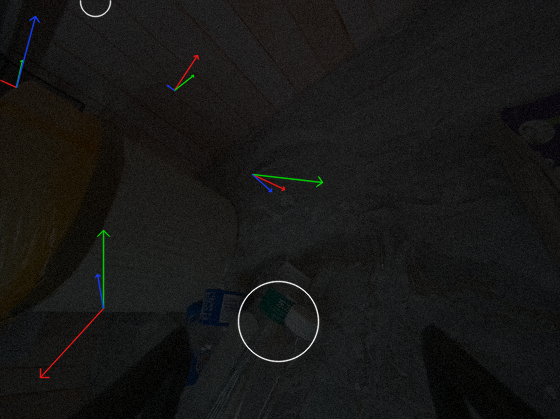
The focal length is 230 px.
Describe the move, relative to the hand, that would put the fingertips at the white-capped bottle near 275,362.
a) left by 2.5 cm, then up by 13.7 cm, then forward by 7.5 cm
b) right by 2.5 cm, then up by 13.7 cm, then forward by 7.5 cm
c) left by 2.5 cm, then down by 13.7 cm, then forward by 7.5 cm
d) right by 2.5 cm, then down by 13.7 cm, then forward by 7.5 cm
c) left by 2.5 cm, then down by 13.7 cm, then forward by 7.5 cm

